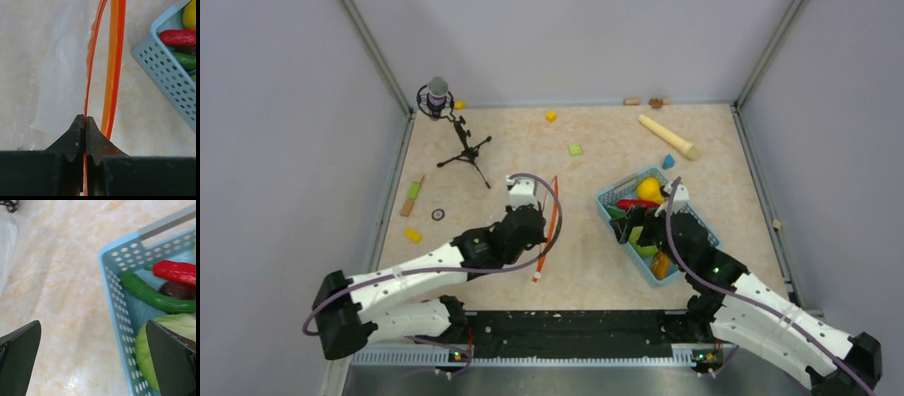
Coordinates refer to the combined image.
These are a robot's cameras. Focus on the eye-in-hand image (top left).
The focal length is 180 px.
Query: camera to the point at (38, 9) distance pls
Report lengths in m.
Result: 0.297 m
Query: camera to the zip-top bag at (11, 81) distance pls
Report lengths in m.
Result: 0.270 m
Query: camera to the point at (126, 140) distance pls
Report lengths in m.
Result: 0.314 m
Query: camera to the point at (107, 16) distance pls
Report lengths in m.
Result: 0.334 m
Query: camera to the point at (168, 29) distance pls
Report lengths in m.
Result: 0.367 m
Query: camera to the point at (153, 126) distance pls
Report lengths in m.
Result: 0.333 m
